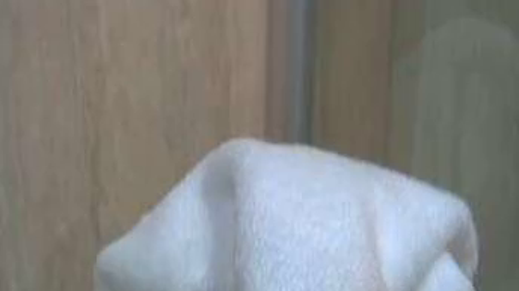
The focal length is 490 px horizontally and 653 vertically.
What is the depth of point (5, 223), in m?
0.280
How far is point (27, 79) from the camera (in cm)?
28.0
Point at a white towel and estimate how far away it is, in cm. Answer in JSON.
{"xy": [319, 254], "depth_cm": 17.2}
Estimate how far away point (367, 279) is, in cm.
17.5
